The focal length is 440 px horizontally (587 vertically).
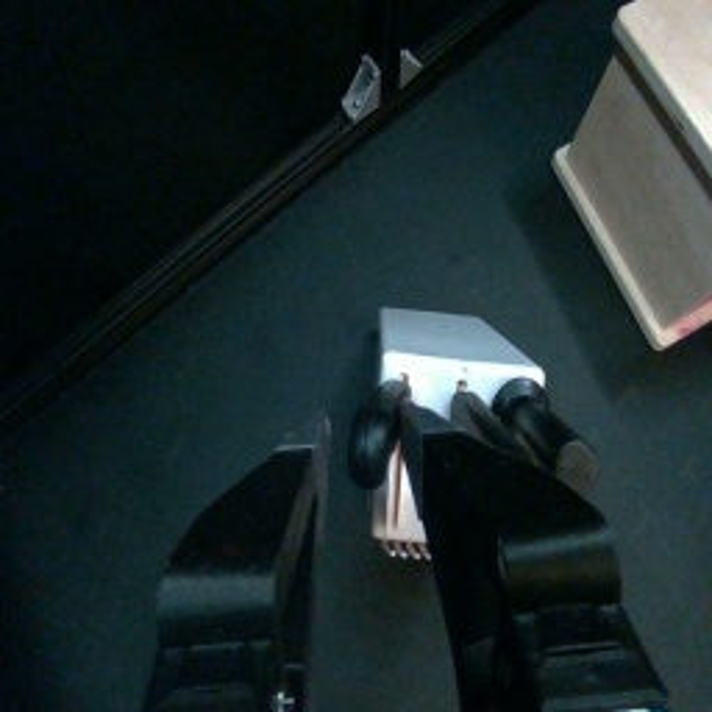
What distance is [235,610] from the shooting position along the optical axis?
70 mm

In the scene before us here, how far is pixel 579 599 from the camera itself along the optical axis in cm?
7.1

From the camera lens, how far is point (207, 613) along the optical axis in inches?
2.73

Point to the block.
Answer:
(454, 346)

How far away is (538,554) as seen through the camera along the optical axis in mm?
72

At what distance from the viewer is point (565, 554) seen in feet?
0.235

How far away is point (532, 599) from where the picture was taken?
0.233 ft
